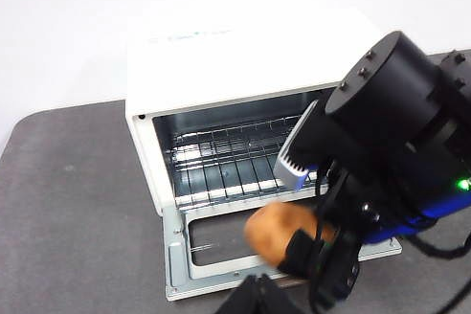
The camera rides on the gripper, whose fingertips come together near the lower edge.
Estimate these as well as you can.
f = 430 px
Q: can u tell if the potato at x=280, y=231 is left or right of gripper
Options: right | left
A: right
Q: Distance from the jaw tips to the potato at x=280, y=231 along the approach axis?
Options: 23 cm | 16 cm
A: 23 cm
